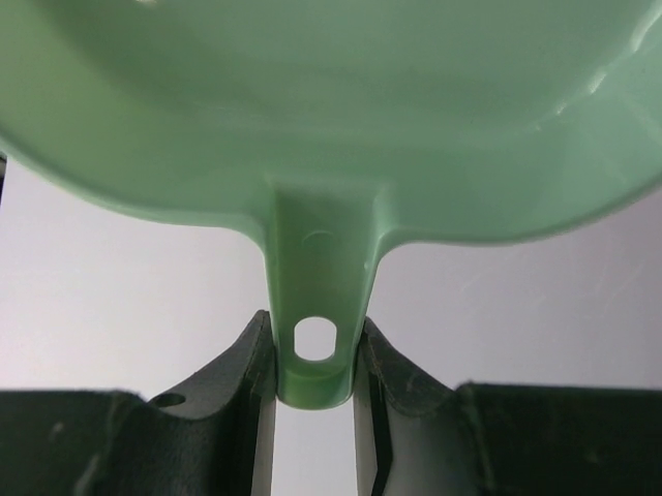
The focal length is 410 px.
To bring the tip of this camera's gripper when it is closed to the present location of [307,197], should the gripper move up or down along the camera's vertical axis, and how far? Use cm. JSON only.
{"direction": "up", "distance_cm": 3.1}

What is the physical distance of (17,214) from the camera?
425 millimetres

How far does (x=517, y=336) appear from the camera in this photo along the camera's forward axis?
37.5 cm

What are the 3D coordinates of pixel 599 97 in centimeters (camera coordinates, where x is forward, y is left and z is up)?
(9.3, -6.2, 3.5)

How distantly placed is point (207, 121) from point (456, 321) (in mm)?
330

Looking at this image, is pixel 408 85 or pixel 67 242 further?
pixel 67 242

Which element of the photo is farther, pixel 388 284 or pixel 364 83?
pixel 388 284

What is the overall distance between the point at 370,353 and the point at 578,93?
7.9 cm

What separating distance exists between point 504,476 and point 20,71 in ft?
0.347

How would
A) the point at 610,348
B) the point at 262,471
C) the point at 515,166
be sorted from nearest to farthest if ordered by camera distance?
the point at 262,471, the point at 515,166, the point at 610,348

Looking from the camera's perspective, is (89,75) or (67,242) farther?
(67,242)

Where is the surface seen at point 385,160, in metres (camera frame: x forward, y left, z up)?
(0.105, -0.014, 0.023)

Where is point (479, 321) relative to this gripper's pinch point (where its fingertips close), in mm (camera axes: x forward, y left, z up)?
(230, -142, -49)

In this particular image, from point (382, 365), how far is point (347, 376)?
4.7 centimetres

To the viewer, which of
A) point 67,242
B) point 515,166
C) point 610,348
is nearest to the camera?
point 515,166

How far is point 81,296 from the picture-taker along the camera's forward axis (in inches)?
15.90

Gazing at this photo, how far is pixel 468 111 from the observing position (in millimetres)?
103

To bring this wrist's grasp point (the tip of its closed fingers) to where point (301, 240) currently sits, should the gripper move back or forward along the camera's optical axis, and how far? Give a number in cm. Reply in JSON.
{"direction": "back", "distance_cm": 4.5}

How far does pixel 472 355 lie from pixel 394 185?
314mm

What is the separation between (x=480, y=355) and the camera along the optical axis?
0.373 metres

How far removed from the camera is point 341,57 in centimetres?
9.5

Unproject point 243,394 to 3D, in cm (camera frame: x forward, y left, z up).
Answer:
(6.2, 1.4, -2.2)

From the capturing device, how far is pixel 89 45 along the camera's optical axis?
91mm

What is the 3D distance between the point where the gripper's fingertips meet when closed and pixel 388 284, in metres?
0.243

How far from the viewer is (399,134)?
0.106 metres

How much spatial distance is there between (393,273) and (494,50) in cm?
30.1

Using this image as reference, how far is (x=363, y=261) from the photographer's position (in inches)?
4.25
